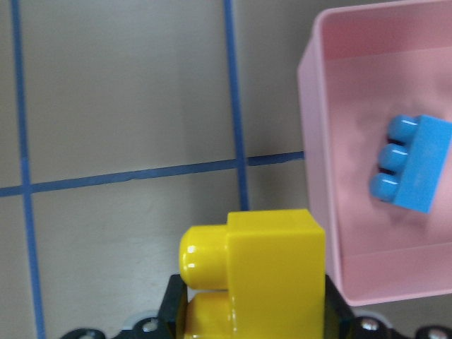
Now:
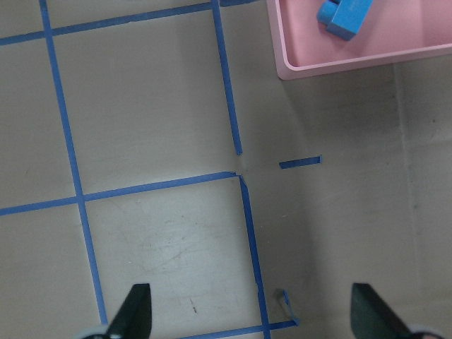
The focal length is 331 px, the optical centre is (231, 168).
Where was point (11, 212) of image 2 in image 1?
out of view
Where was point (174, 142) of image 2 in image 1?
hidden
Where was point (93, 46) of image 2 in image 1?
[83, 208]
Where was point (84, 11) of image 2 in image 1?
[75, 164]
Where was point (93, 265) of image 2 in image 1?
out of view
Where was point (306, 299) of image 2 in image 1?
out of view
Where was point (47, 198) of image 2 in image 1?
out of view
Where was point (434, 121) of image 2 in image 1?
out of view
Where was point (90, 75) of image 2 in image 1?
[76, 243]
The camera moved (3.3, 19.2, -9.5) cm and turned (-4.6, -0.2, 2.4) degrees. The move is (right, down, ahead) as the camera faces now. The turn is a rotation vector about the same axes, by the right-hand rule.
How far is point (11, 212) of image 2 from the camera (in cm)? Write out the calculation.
Match in image 1: out of view, so can't triangulate
Depth by eye ≈ 48.9 cm
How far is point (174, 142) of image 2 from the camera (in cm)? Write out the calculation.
Match in image 1: hidden, so can't triangulate
Depth by eye ≈ 47.9 cm
